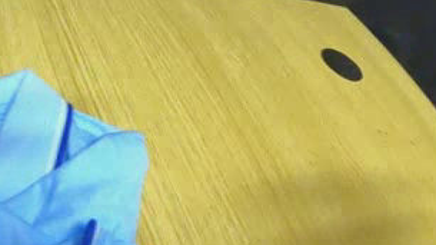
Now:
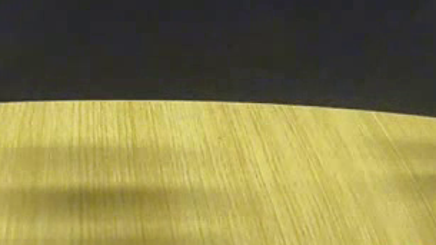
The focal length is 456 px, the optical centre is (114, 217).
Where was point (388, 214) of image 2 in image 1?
[11, 35]
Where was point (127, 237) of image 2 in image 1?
out of view
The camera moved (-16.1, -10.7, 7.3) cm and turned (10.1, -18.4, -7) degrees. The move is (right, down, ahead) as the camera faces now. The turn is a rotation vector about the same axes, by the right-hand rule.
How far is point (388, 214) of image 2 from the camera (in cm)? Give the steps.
Same point in image 1: (11, 35)
Lens distortion: too large to triangulate
Depth ≈ 30.7 cm
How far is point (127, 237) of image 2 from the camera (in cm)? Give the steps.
Same point in image 1: out of view, so can't triangulate
Depth ≈ 29.4 cm
